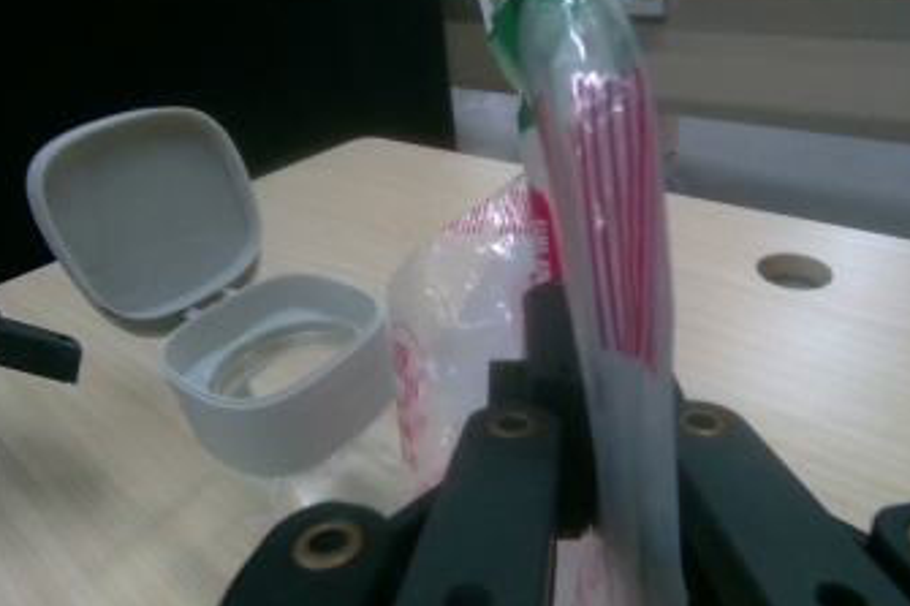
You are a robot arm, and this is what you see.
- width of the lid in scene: 7.6 centimetres
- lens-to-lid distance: 22.2 centimetres
